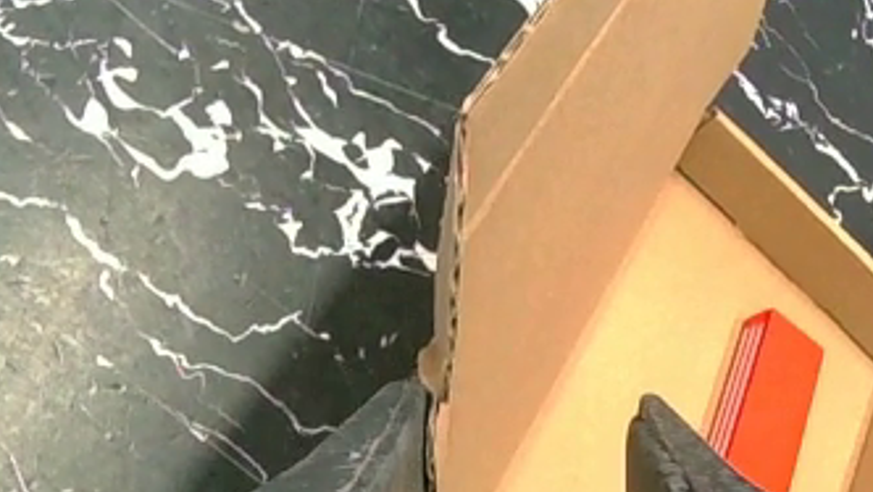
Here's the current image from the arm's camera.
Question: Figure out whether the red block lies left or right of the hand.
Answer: Right.

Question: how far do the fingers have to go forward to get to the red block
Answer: 4.1 in.

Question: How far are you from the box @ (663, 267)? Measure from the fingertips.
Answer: 8.5 in.

